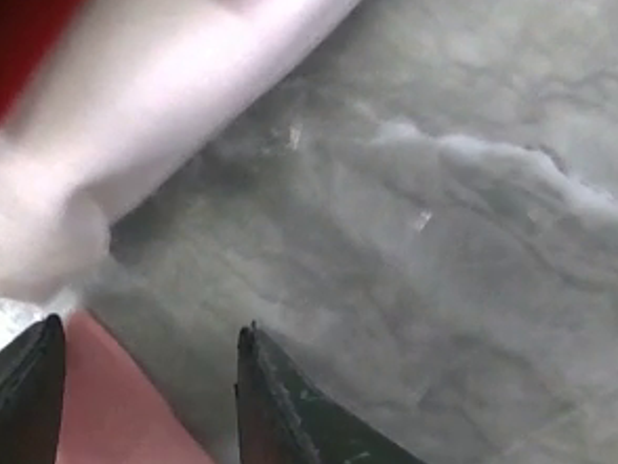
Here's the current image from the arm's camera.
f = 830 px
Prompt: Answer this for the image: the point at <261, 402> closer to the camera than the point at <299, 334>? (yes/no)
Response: yes

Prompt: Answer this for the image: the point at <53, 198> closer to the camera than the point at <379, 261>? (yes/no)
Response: yes

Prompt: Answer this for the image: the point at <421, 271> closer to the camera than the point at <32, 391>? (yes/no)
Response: no

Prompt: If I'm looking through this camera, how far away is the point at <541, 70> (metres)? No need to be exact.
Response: Seen from the camera, the point at <541, 70> lies at a depth of 0.15m.

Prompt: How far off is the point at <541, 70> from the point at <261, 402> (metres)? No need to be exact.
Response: The Euclidean distance from the point at <261, 402> to the point at <541, 70> measures 0.08m.

